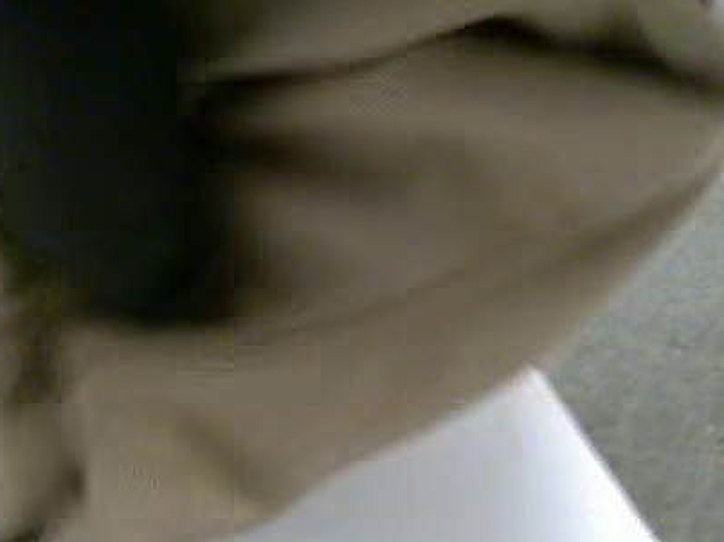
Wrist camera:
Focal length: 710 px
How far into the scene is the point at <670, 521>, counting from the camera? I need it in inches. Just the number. 27.9
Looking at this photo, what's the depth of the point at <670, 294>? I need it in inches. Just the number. 23.8
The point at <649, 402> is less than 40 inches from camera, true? Yes
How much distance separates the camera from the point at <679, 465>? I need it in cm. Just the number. 68.1
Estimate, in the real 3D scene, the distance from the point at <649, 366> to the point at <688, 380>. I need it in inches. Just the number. 1.7
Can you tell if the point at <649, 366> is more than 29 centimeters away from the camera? Yes
